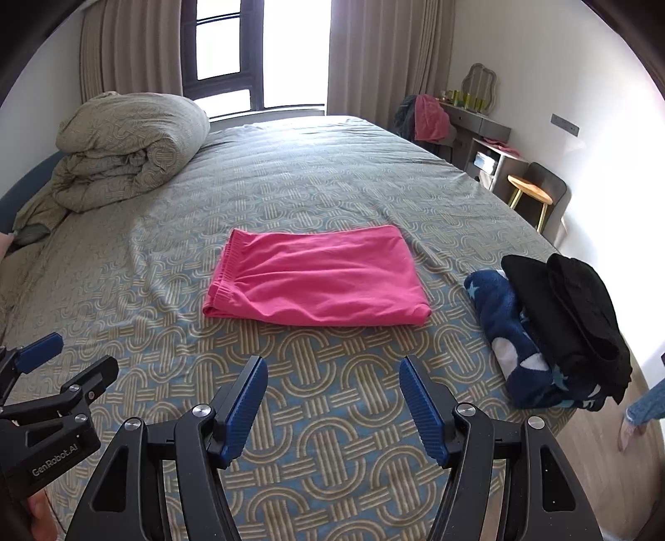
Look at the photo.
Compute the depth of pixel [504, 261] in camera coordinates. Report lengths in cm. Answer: About 32.2 cm
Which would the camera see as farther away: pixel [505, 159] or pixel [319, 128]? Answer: Pixel [505, 159]
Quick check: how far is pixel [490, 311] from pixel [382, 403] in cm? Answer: About 19.0 cm
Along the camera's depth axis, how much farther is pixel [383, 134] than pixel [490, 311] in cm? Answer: About 77.6 cm
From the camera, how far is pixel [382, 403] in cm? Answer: About 26.7 cm
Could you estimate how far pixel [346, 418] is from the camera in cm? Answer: About 25.5 cm
